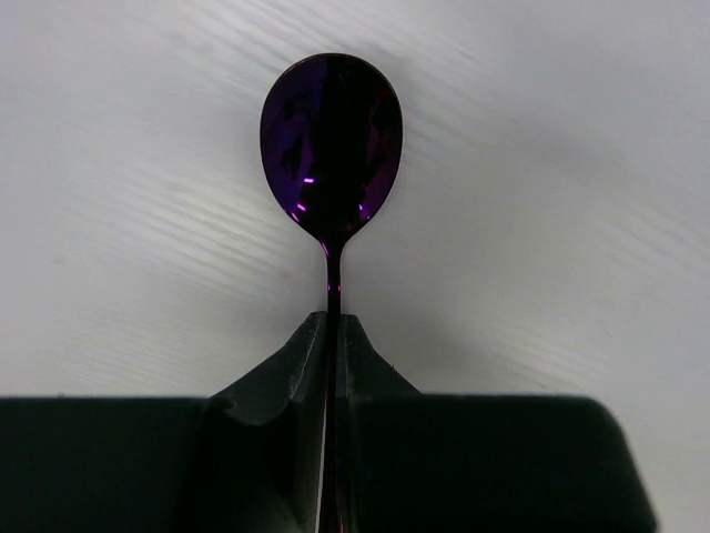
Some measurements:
The surface at (99, 249) or the spoon at (331, 146), which one's closer?
the spoon at (331, 146)

From where the camera sits, does the surface at (273, 184) lie nearer than the surface at (33, 390)? (Y/N)
Y

The spoon at (331, 146) is how far from the surface at (273, 184)? (in cm)
about 2.0 cm

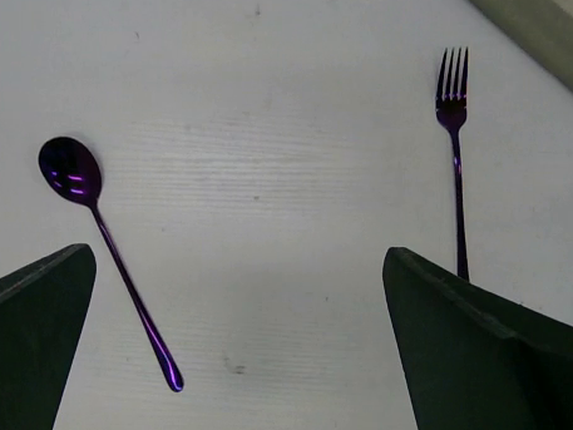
The shiny purple spoon at (112, 248) is how far from the matching purple fork at (455, 161)? (in cm)
about 26.8 cm

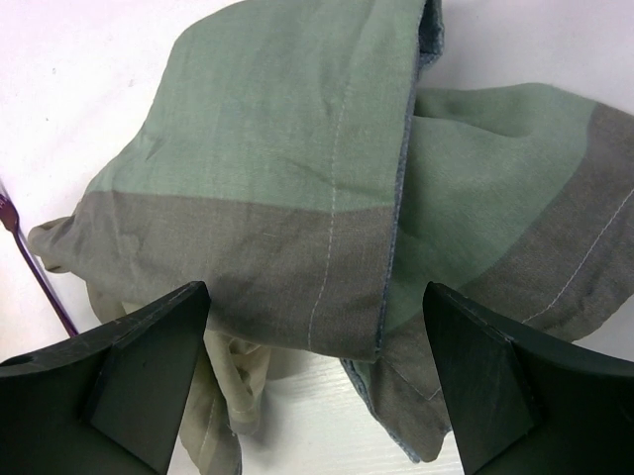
The surface at (577, 237) is how far from the surface at (548, 304)? (in cm)
about 2.7 cm

